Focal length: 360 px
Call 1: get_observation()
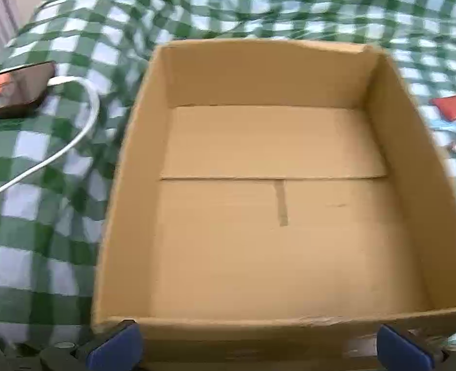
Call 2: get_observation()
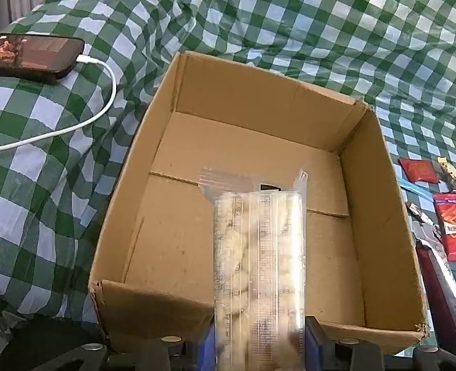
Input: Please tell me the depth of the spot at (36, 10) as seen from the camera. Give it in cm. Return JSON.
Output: {"value_cm": 42}
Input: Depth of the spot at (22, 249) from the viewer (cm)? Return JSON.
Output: {"value_cm": 27}
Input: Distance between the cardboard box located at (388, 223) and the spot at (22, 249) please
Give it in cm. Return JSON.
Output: {"value_cm": 37}
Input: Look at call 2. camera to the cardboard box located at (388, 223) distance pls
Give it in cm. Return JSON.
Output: {"value_cm": 37}
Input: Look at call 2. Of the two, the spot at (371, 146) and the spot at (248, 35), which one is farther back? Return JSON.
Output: {"value": "spot at (248, 35)"}
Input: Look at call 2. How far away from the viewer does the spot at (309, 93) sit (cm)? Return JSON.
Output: {"value_cm": 48}
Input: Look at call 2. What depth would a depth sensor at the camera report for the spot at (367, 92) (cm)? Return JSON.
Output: {"value_cm": 73}
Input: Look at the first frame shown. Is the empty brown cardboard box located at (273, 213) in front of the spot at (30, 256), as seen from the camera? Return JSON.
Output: {"value": false}
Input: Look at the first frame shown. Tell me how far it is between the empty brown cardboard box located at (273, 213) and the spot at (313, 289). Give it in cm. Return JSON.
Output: {"value_cm": 9}
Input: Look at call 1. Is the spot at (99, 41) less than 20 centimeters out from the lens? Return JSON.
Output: {"value": false}
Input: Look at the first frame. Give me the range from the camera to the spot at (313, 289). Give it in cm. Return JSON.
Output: {"value_cm": 32}
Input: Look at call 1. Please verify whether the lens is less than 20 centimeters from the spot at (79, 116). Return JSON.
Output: {"value": false}
